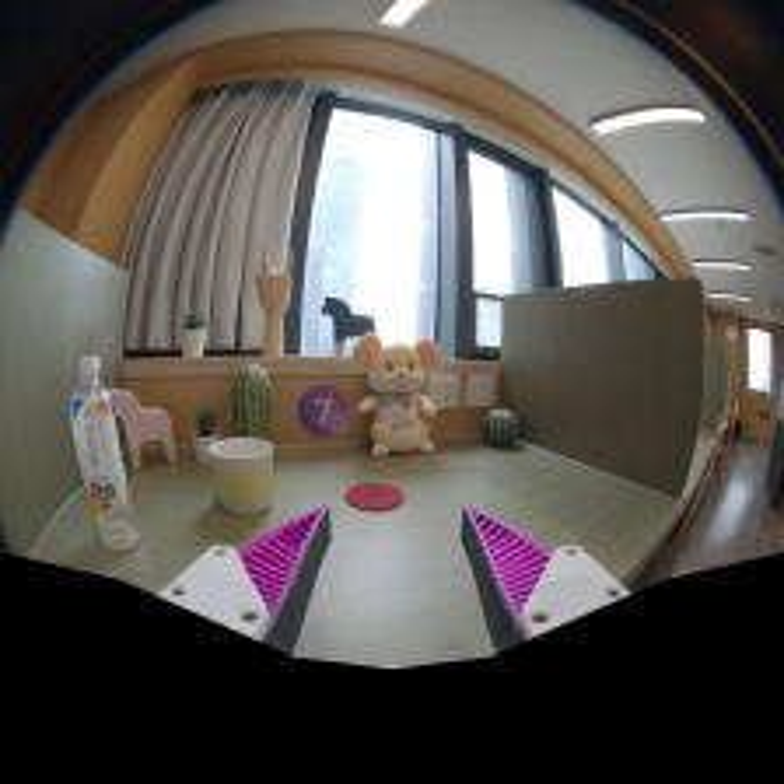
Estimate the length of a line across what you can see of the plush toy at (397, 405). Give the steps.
Physical size: about 22.1 cm
Opposite edges: (397, 344), (397, 449)
Apparent size = 449 - 344 = 105 px
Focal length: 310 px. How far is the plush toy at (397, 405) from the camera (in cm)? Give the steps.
Distance = focal length * physical size / apparent size = 310 * 22.1 / 105 = 65.2 cm
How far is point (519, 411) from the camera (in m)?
0.765
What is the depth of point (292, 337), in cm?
112.6
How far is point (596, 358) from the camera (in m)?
0.536
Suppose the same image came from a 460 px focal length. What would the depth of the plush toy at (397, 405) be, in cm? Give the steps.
Distance = focal length * physical size / apparent size = 460 * 22.1 / 105 = 96.8 cm
